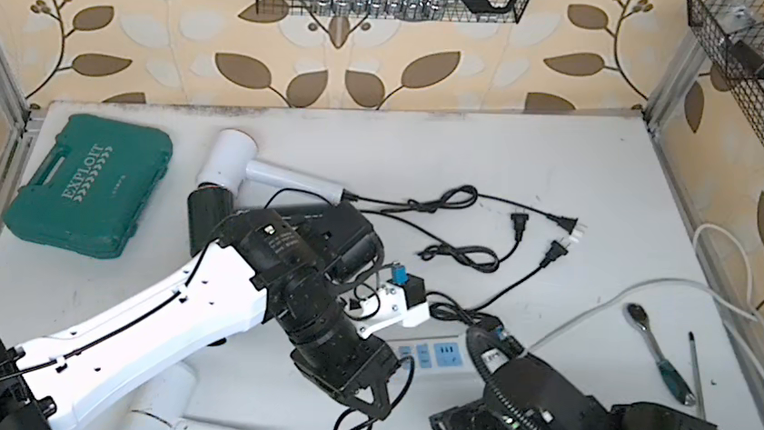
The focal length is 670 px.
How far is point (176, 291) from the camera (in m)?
0.496
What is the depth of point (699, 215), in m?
1.146
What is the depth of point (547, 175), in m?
1.139
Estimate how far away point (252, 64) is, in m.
1.186
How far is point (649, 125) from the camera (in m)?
1.243
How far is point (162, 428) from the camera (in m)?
0.819
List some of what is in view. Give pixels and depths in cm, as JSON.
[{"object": "green plastic tool case", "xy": [89, 194], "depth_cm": 105.4}]
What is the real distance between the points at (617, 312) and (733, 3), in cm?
44.7
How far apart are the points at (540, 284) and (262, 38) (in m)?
0.596
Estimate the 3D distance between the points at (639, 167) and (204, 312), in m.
0.947
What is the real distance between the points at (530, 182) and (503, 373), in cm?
59.2
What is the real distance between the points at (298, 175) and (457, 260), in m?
0.289
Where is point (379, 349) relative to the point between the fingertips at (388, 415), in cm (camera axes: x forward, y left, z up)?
-6.9, 1.8, 8.6
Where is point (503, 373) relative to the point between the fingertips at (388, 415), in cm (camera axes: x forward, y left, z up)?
-8.7, -9.2, 6.9
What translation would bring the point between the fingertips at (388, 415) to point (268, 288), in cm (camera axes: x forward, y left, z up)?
-17.3, 11.7, 15.9
